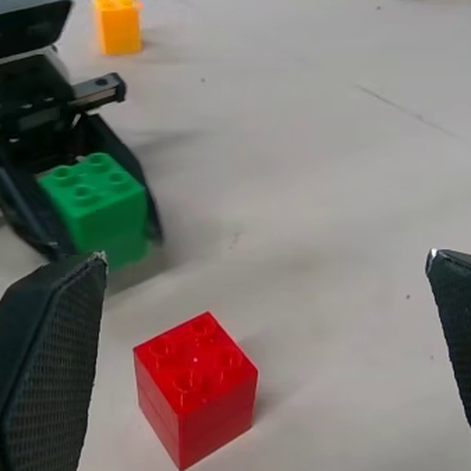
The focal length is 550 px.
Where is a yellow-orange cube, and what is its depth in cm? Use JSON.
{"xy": [117, 7], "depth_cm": 41.9}
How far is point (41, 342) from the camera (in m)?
0.07
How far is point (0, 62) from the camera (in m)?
0.23
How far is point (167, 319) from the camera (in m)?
0.22
